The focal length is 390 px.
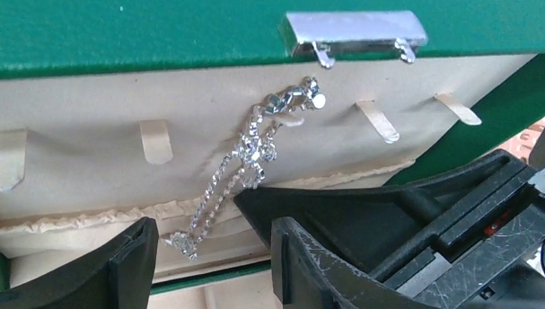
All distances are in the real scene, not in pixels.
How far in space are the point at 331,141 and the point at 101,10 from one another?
119mm

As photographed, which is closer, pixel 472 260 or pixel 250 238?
pixel 472 260

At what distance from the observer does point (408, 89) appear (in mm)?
148

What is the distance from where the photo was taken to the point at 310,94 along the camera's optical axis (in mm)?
122

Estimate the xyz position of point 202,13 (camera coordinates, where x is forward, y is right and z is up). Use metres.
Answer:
(0.076, -0.014, 0.028)

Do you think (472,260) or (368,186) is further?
(368,186)

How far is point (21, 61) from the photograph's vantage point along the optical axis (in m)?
0.060

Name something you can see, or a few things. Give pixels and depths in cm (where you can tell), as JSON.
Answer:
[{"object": "silver clasp", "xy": [354, 30], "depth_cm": 8.2}, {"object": "silvery chain", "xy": [241, 163]}]

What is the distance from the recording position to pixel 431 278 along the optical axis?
0.466ft

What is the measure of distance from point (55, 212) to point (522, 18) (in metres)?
0.174

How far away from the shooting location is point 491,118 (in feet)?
0.597

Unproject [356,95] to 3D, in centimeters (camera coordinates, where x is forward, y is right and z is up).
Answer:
(14.0, 2.9, 2.1)

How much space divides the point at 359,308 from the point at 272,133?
0.078 m

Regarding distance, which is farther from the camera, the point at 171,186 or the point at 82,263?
the point at 171,186

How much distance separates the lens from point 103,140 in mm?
118

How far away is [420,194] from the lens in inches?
6.53

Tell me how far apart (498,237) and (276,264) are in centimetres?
7.9

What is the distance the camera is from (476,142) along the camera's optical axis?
7.59 inches
